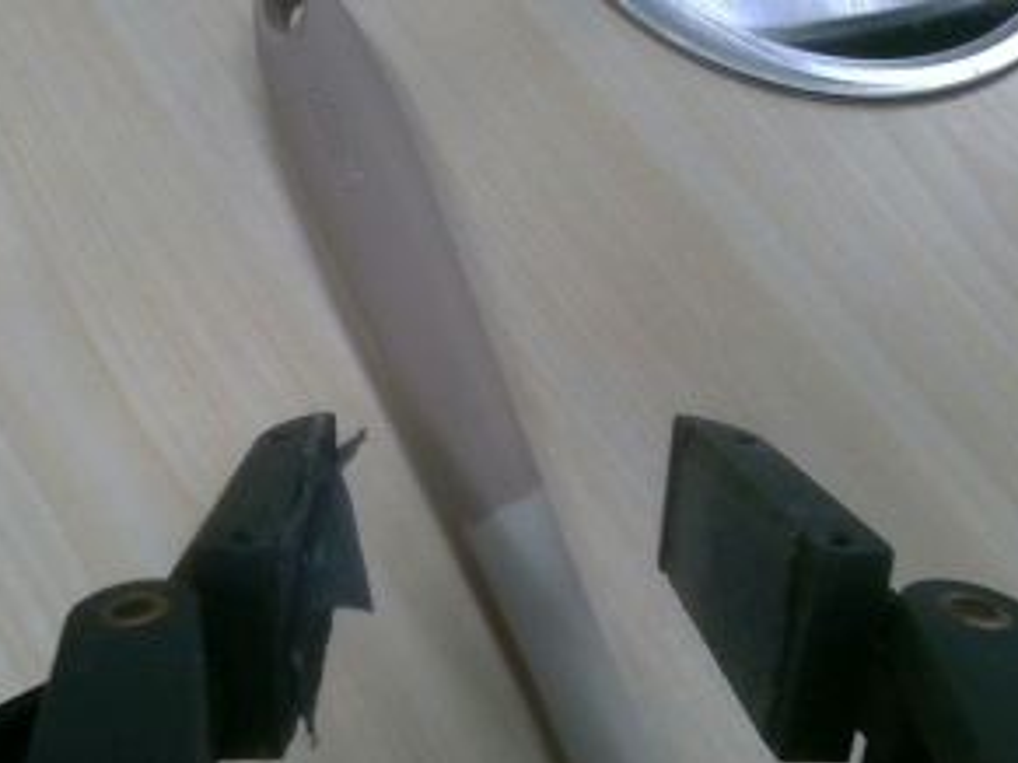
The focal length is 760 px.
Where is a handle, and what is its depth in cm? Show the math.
Location: (393, 225)
Edge pixels: (340, 272), (447, 228)
Size in the image = sqrt((447 - 340)**2 + (272 - 228)**2) = 116 px
Physical size ~ 2.3 cm
Distance = focal length * physical size / size in the image = 760 * 2.3 / 116 = 15.1 cm
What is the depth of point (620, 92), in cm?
16.8
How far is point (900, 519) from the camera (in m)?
0.14
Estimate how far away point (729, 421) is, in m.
0.15
